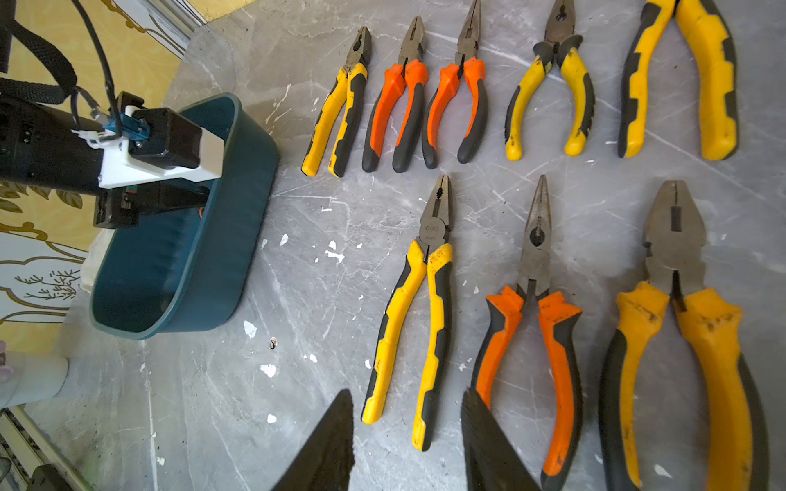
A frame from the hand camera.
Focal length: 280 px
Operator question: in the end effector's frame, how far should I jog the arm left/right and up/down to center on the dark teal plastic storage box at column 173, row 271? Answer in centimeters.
left by 29.2 centimetres, down by 9.4 centimetres

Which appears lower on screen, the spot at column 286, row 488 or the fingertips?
the spot at column 286, row 488

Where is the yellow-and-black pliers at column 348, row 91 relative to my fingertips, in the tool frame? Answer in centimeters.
left by 6.0 centimetres, up by 9.6 centimetres, forward by 27.1 centimetres

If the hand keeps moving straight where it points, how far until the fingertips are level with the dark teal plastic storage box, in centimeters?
23.4 centimetres

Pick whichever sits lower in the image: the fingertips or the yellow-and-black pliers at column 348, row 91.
the fingertips

